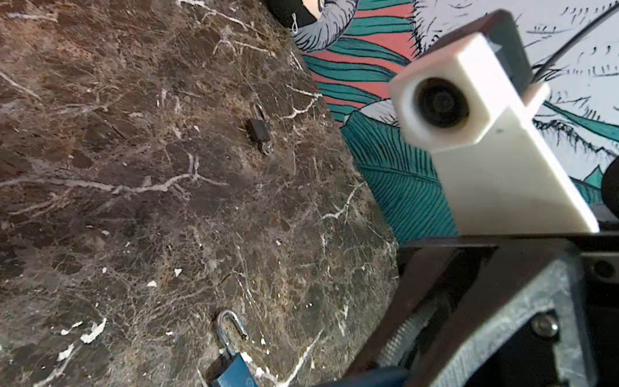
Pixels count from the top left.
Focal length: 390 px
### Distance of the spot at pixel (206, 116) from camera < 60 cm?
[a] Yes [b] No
[a]

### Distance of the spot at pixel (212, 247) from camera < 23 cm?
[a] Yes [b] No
[b]

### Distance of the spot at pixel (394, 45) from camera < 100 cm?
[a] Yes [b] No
[a]

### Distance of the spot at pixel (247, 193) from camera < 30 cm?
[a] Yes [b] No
[b]

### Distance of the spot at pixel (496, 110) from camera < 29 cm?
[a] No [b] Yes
[b]

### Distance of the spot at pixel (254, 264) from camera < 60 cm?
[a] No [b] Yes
[b]

